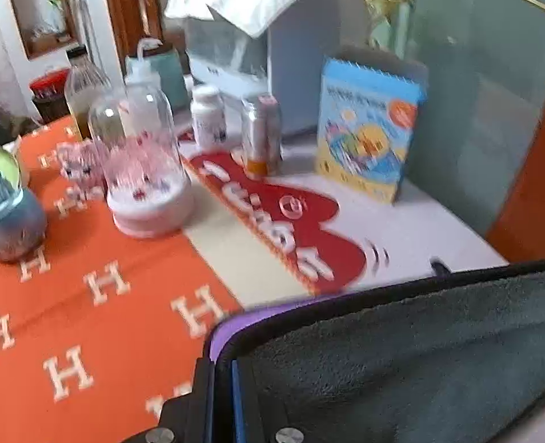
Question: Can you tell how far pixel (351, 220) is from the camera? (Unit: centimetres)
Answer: 44.2

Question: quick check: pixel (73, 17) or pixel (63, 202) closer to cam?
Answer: pixel (63, 202)

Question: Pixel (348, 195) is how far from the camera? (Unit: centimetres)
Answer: 47.9

